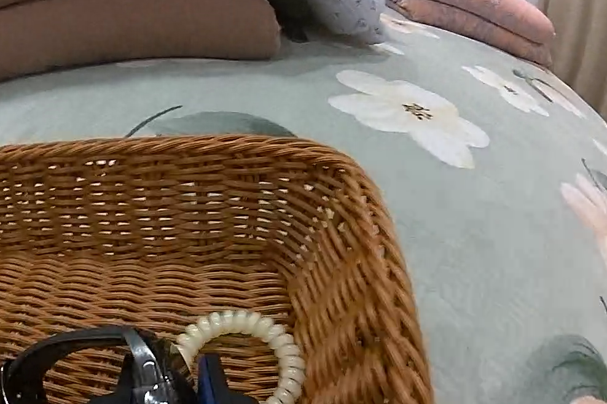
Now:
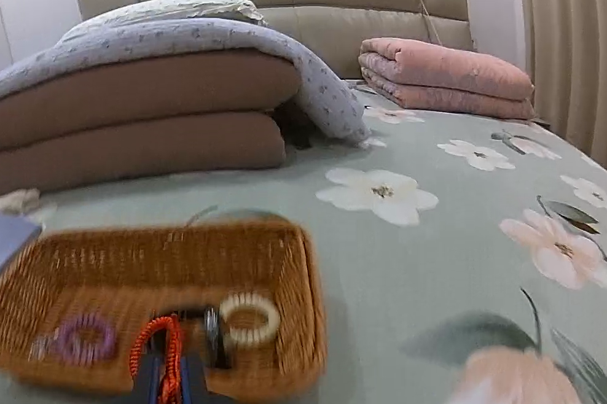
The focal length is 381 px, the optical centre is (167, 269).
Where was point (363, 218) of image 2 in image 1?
[403, 146]
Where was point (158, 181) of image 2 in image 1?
[99, 71]
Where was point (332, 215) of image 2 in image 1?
[358, 136]
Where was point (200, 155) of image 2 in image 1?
[160, 36]
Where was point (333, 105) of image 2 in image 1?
out of view
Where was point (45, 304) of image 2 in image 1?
out of view
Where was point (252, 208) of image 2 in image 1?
[236, 112]
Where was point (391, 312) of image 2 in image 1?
[471, 329]
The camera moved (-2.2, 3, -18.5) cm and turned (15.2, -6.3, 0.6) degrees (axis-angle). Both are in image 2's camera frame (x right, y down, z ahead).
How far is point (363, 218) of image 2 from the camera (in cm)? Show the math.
In image 1: (403, 146)
Lens distortion: too large to triangulate
Depth by eye ≈ 46.1 cm
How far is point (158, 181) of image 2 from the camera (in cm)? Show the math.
In image 1: (99, 71)
Lens distortion: too large to triangulate
Depth by eye ≈ 67.8 cm
